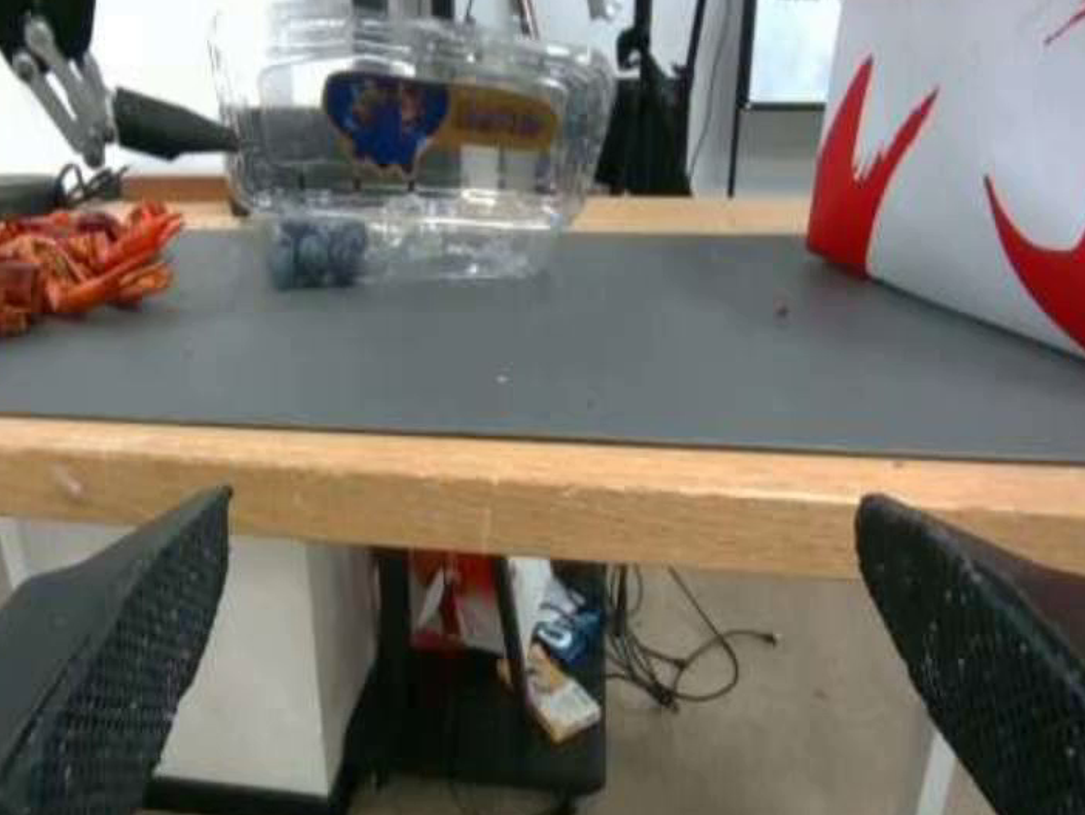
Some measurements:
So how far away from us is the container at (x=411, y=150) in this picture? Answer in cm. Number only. 42.7
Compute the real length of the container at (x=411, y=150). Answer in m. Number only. 0.208
